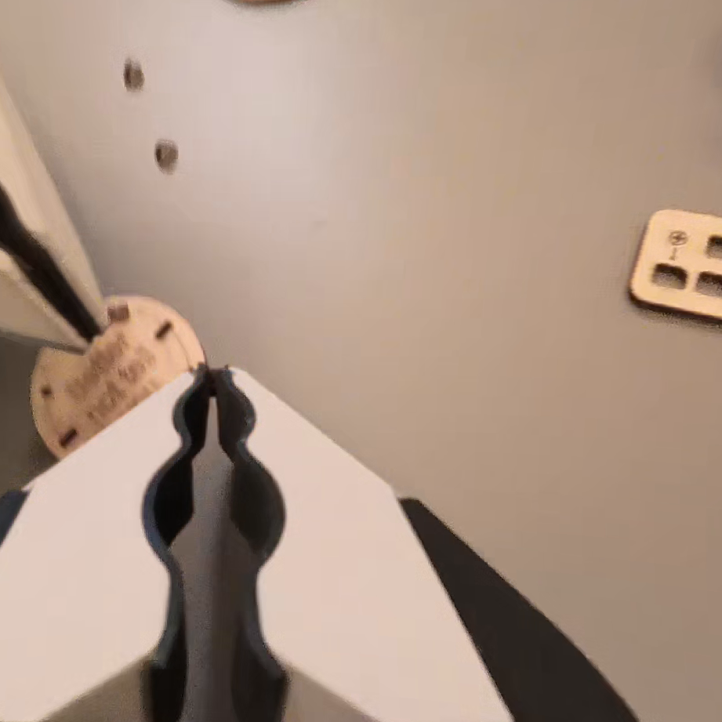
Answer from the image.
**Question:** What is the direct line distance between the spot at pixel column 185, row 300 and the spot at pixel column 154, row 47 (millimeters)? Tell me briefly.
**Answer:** The distance is about 90 millimetres.

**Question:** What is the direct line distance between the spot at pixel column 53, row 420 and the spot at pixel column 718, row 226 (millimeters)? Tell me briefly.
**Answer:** My estimate is 177 millimetres.

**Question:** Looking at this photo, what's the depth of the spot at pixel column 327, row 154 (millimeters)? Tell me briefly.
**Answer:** 193 millimetres.

